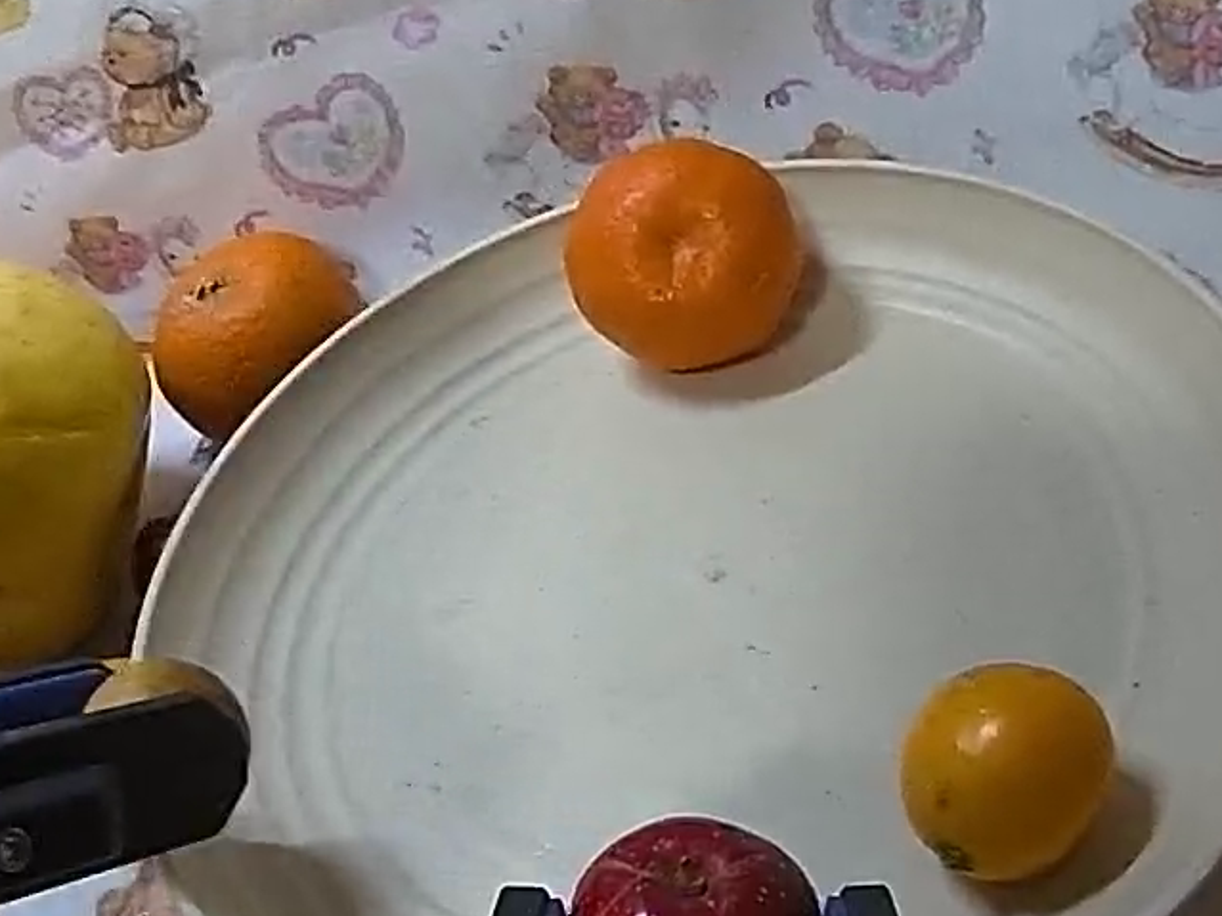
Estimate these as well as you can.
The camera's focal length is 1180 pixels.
- If you flipped this picture across its vertical axis, on which side of the small orange fruit at pixel <1004, 771> would the mandarin at pixel <683, 253> be: right or left? Format: JSON
- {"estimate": "right"}
- Someone behind the camera has a finger on the small orange fruit at pixel <1004, 771>. Should I tell them to slide it right or left to reach the mandarin at pixel <683, 253>? Format: JSON
- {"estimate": "left"}
- With scissors working up from the picture's bottom, which of the mandarin at pixel <683, 253> or the small orange fruit at pixel <1004, 771> do they reach first? Format: JSON
- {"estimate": "the small orange fruit"}
